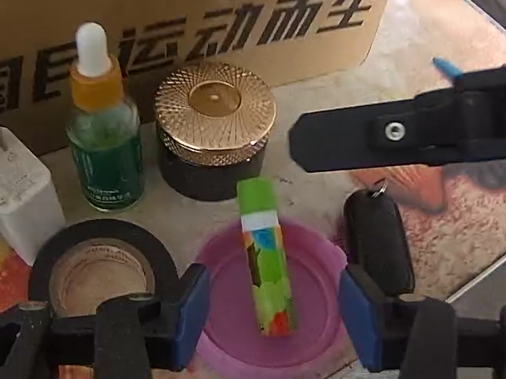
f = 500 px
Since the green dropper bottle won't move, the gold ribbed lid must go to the left in the image to meet it.
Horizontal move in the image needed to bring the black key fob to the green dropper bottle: left.
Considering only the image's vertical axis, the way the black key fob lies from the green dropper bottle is down.
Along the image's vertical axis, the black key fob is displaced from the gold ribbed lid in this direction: down.
